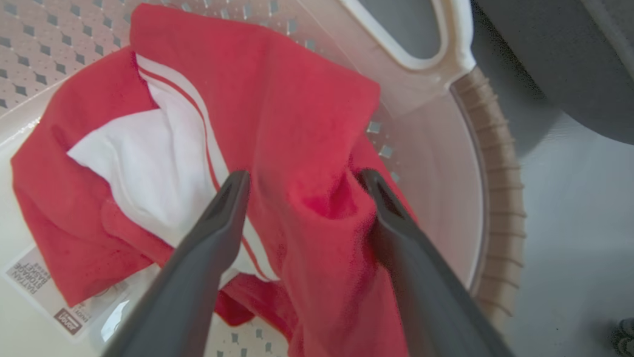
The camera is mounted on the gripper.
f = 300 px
Is the surface at (446, 2) more than 5 cm from where the picture was taken?
Options: Yes | No
Answer:
Yes
i need the depth for the surface at (19, 272)
Options: 27 cm | 43 cm | 68 cm | 17 cm
Answer:
17 cm
What distance is the surface at (139, 275) from the camera at?
Options: 19 cm | 40 cm
Answer:
19 cm
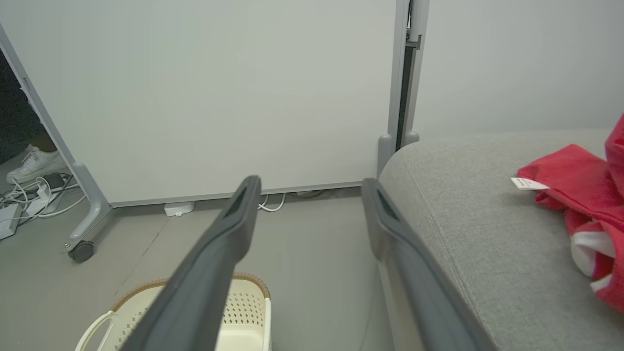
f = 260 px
Is the surface at (117, 272) more than 200 cm from where the picture was taken?
Options: Yes | No
Answer:
No
i need the depth for the surface at (382, 70)
Options: 34 cm | 123 cm | 65 cm
Answer:
65 cm
What distance is the surface at (425, 269) from the camera at?
Options: 4 cm | 7 cm | 2 cm | 12 cm
Answer:
7 cm
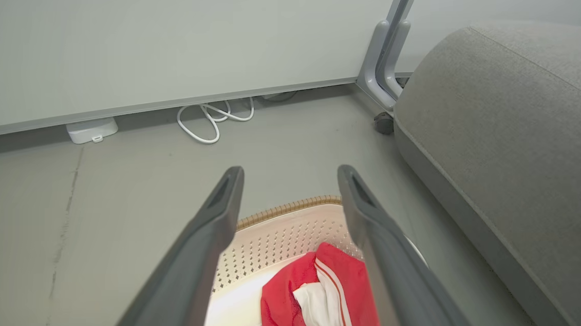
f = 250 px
Is the surface at (272, 78) more than 120 cm from where the picture was taken?
Options: Yes | No
Answer:
No
i need the depth for the surface at (292, 161)
Options: 39 cm | 60 cm
Answer:
60 cm
What distance is the surface at (82, 94) from the camera at?
Options: 27 cm | 48 cm
Answer:
48 cm
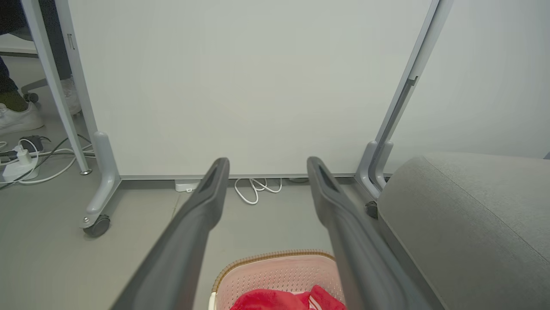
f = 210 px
Is the surface at (190, 34) more than 100 cm from where the picture was taken?
Options: Yes | No
Answer:
No
i need the depth for the surface at (239, 255)
Options: 60 cm | 110 cm | 33 cm
Answer:
60 cm
What distance is the surface at (112, 33) from the camera at?
Options: 50 cm | 27 cm
Answer:
50 cm
